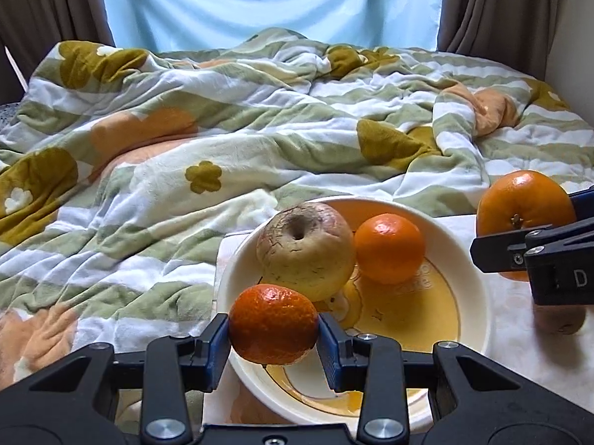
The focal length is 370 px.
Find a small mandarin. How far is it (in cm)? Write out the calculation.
Pixel: (273, 324)
Edges: (229, 324), (318, 324)
Size in the image = 318 - 229 = 89 px
Physical size ~ 3.1 cm
Depth = focal length * physical size / size in the image = 370 * 3.1 / 89 = 12.9 cm
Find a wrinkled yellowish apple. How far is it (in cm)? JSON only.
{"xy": [304, 256], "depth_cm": 23.4}
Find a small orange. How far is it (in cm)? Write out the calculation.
Pixel: (389, 247)
Edges: (385, 213), (396, 284)
Size in the image = sqrt((396 - 385)**2 + (284 - 213)**2) = 72 px
Physical size ~ 5.4 cm
Depth = focal length * physical size / size in the image = 370 * 5.4 / 72 = 27.8 cm
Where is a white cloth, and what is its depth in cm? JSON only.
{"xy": [572, 368], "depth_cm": 21.2}
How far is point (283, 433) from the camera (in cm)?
6.3
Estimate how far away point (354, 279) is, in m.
0.284
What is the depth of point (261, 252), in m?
0.252
